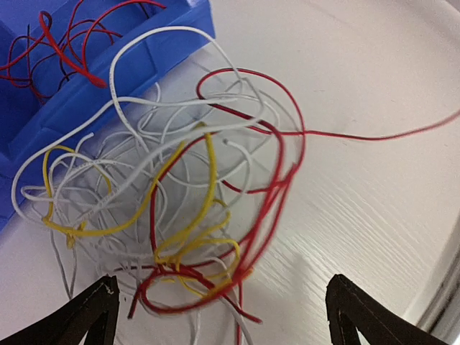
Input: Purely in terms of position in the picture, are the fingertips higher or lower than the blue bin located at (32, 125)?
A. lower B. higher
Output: A. lower
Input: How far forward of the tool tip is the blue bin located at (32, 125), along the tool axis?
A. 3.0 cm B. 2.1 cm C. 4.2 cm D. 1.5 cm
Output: C. 4.2 cm
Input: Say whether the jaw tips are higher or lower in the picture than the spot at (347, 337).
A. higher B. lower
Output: A. higher
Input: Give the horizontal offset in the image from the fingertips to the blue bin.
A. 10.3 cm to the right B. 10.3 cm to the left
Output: B. 10.3 cm to the left
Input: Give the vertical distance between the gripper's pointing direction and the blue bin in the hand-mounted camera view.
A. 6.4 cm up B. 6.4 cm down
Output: A. 6.4 cm up
